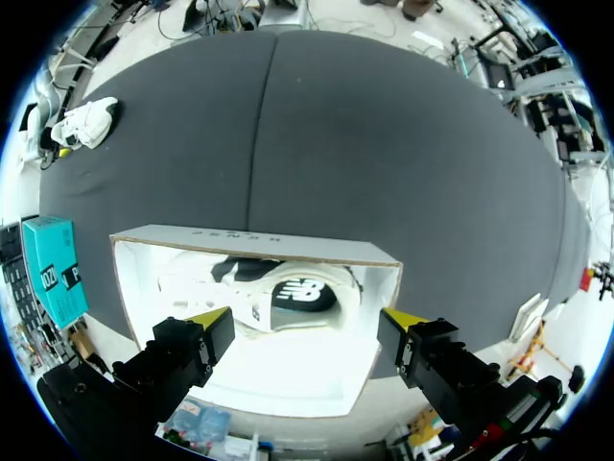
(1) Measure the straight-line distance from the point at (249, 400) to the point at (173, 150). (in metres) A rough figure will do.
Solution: around 0.45m
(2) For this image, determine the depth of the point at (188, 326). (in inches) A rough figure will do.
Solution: around 3in
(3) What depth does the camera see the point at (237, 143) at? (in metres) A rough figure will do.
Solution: around 0.26m
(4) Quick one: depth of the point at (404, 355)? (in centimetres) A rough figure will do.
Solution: around 7cm
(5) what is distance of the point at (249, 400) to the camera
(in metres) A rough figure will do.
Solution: around 0.27m
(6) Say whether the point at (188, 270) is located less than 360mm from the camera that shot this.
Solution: yes
